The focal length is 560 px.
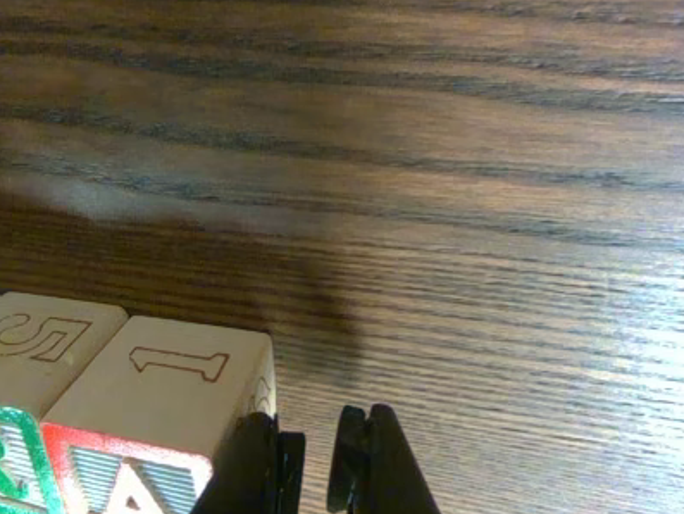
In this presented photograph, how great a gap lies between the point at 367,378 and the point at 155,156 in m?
0.056

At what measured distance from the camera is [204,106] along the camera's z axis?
87 mm

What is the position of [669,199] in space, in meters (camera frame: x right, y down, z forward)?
(0.045, -0.008, 0.082)

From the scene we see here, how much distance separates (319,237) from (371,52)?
0.031m

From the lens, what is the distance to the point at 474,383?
103 mm

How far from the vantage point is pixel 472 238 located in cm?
9.0

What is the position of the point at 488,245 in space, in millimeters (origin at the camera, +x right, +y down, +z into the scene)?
(23, -2, 90)

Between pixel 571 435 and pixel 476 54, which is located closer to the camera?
pixel 476 54

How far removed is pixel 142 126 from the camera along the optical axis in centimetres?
9.1

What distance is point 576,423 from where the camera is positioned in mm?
103

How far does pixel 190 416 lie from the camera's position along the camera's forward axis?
8.5 cm

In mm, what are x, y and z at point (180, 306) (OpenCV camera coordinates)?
(-32, 10, 108)

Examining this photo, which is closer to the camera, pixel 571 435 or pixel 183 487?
pixel 183 487

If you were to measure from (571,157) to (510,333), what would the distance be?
1.22 inches

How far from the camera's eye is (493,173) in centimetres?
8.5

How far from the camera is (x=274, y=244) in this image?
9.7cm

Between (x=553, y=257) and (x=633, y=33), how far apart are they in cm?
3.3

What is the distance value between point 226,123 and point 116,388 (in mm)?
47

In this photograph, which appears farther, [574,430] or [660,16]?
[574,430]

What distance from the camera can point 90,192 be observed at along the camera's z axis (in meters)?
0.099
